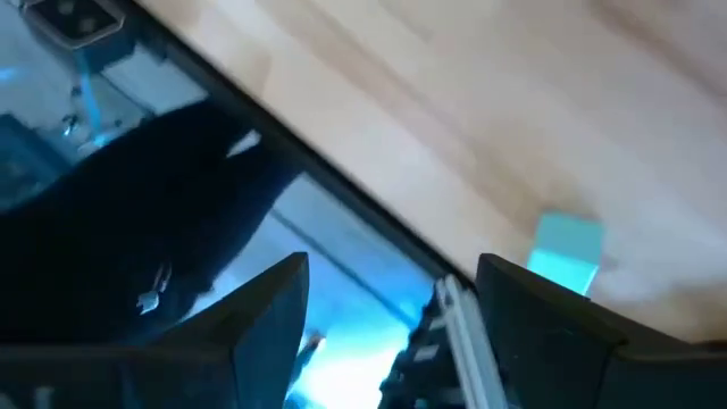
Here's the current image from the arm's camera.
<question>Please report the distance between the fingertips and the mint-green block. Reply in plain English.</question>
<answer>0.116 metres away.</answer>
